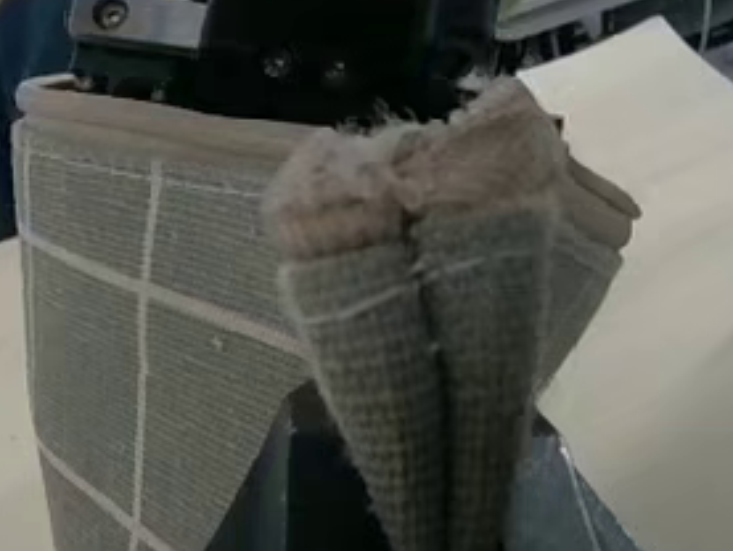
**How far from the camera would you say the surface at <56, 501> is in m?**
about 0.168 m

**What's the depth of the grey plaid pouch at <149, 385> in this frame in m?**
about 0.145 m

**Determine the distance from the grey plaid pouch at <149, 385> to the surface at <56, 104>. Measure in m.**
about 0.043 m

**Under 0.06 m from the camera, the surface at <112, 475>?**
no

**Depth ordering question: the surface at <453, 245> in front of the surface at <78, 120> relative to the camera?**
yes

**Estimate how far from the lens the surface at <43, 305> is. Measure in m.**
about 0.161 m

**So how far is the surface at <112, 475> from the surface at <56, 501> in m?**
about 0.021 m

